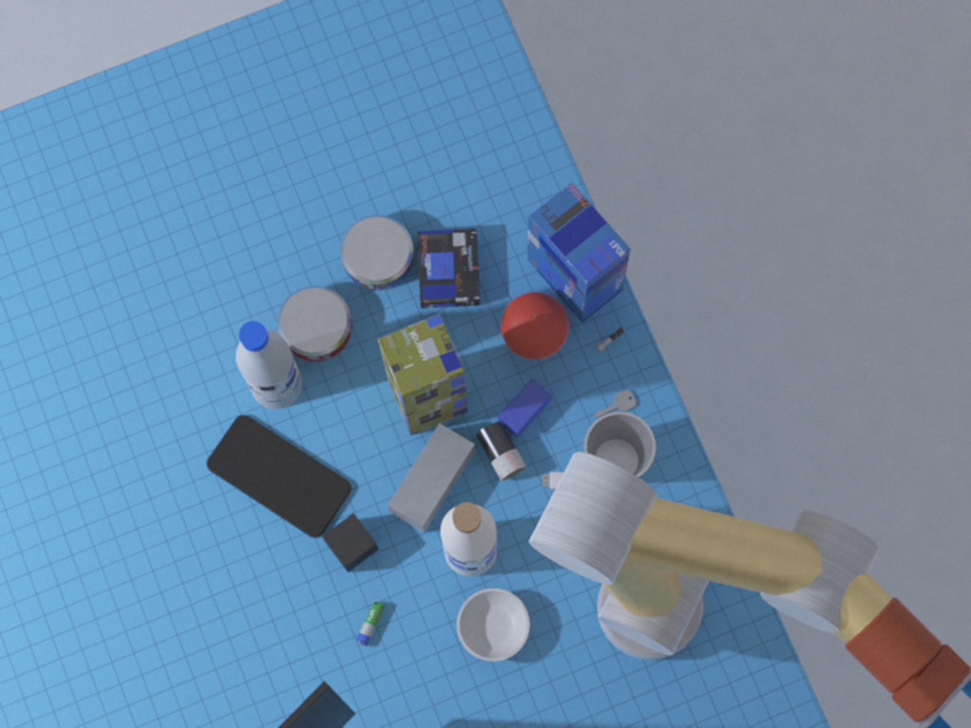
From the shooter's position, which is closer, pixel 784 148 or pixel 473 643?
pixel 473 643

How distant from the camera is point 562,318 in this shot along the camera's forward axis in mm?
2396

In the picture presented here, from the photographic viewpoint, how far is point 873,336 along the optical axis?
3.212 meters

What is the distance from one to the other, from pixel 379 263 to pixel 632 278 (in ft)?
2.862

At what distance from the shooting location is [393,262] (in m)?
2.440

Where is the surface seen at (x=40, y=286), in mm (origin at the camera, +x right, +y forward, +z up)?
(-527, 2474, 91)

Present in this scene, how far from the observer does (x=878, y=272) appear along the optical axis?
3.236 metres

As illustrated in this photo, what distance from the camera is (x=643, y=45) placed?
3.331 meters

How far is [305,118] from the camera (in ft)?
8.270

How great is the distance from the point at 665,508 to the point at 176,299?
72.5 centimetres

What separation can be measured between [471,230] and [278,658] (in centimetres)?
54.4

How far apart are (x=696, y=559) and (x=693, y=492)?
14.22 inches

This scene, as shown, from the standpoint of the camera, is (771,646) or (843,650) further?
(843,650)

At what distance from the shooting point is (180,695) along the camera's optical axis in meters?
2.358

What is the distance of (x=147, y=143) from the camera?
2.516 m

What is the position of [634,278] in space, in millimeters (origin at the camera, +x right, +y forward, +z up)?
(231, 3239, 133)

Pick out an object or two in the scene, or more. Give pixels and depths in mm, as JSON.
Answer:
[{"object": "battery", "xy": [370, 624], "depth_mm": 2360}]
